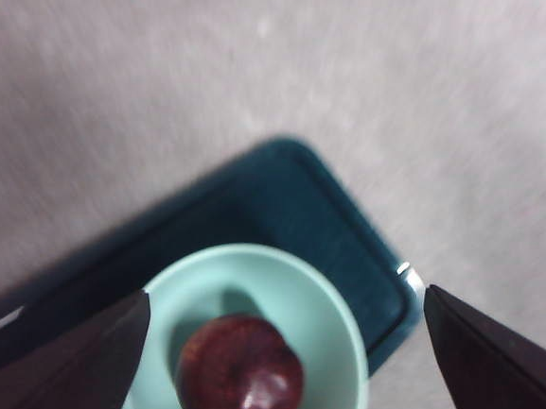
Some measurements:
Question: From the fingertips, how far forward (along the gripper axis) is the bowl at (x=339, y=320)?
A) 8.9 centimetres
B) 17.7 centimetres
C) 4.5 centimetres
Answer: A

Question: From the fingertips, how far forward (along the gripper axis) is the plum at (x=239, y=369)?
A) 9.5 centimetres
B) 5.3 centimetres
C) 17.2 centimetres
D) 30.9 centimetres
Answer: B

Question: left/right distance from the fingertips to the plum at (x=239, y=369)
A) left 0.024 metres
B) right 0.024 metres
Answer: A

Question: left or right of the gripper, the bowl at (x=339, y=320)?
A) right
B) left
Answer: A

